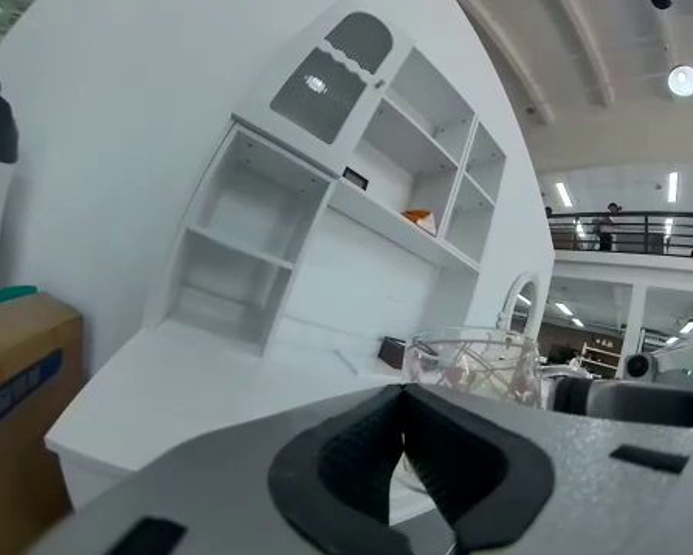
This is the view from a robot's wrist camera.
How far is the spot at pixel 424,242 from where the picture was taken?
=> 80.7cm
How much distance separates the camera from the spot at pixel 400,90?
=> 84.1cm
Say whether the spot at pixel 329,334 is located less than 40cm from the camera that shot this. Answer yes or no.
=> no
